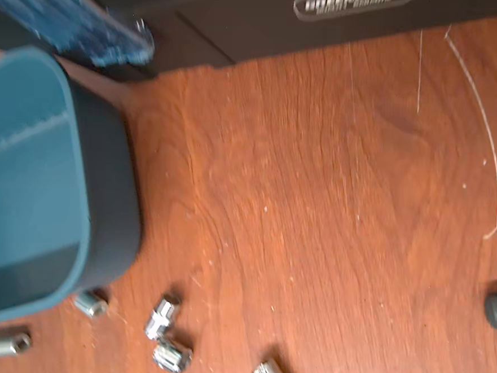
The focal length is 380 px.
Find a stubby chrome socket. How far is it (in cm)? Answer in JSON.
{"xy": [163, 314], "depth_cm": 26.6}
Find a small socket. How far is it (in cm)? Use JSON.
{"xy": [171, 354], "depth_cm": 26.2}
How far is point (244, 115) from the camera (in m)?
0.26
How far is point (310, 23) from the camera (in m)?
0.21
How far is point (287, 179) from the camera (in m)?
0.25
